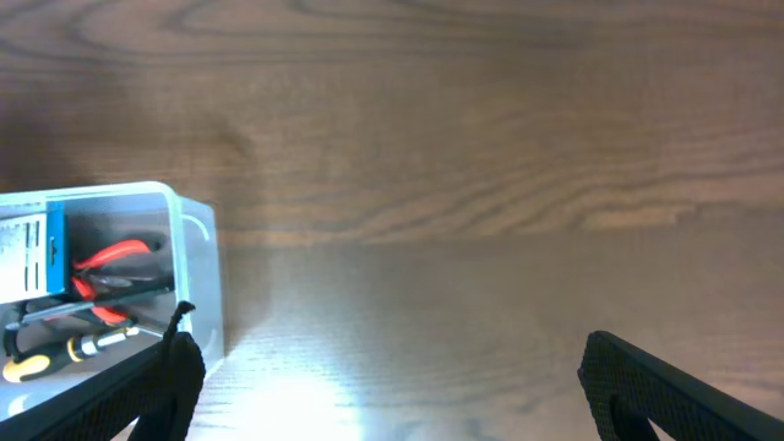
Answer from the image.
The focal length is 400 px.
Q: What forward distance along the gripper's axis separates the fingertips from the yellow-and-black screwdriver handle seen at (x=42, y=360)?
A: 0.203 metres
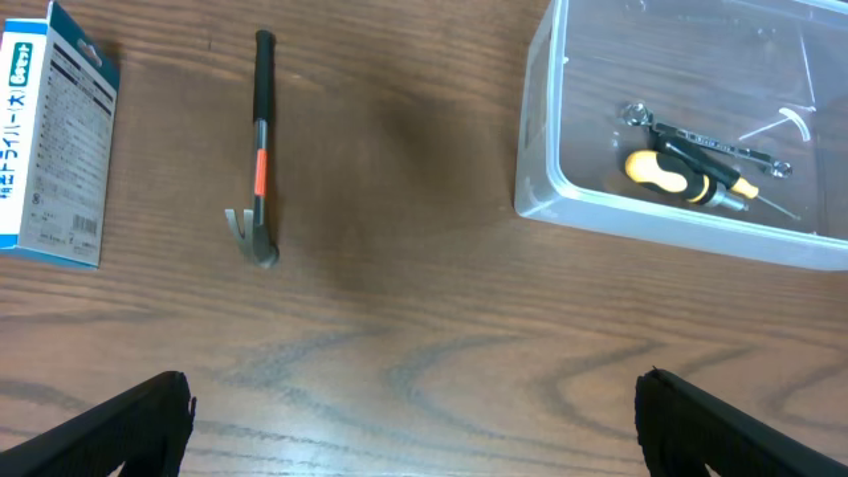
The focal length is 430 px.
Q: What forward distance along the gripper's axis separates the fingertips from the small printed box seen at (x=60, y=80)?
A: 0.197 metres
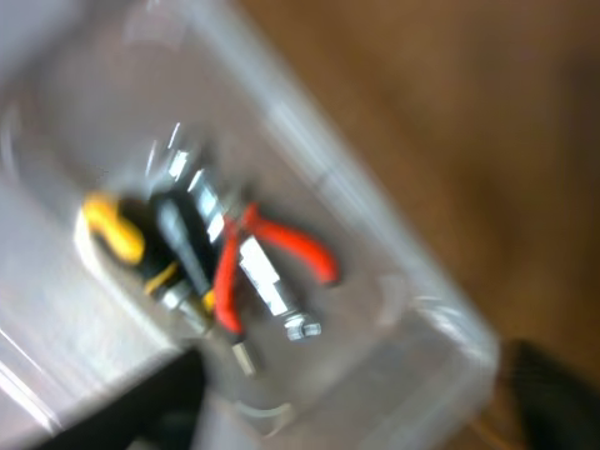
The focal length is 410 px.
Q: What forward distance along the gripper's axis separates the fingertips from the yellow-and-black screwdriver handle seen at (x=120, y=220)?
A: 0.167 metres
